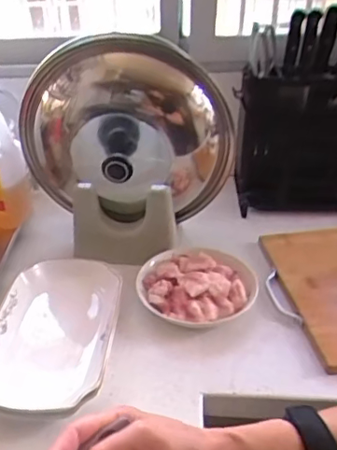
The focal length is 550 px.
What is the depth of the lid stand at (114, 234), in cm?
91.2
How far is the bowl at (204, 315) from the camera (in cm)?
81.5
